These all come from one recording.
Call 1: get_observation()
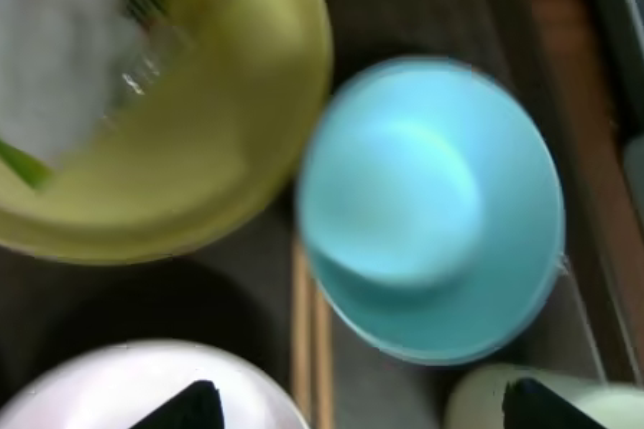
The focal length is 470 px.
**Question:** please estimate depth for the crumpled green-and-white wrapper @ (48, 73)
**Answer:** I'd say 16.5 cm.

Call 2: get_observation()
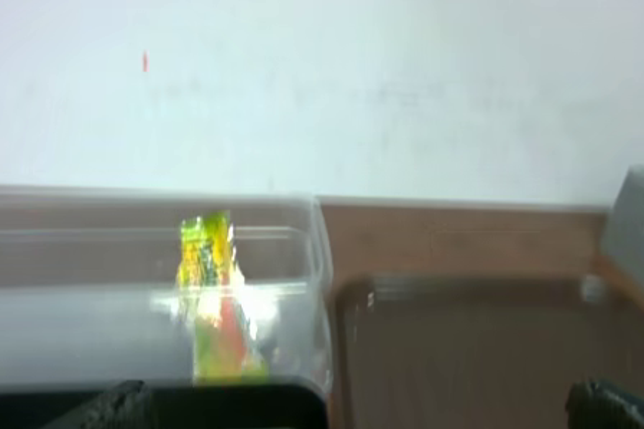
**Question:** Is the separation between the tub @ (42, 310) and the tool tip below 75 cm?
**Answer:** Yes

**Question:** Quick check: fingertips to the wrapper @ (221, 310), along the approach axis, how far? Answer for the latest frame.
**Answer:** 21.3 cm or so.

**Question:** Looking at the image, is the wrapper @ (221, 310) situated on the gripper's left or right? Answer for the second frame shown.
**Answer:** For the wrapper @ (221, 310), it's left.

